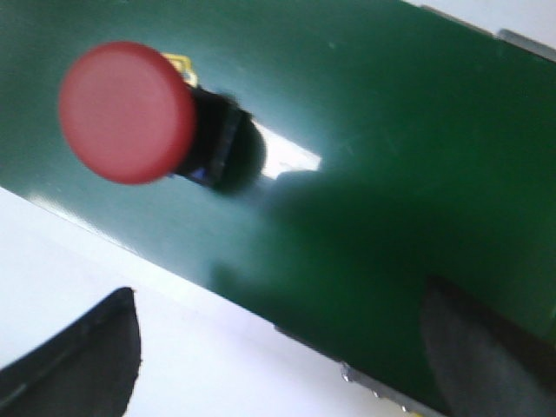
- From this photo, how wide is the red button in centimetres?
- 3.6 cm
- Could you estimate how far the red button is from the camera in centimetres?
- 11.5 cm
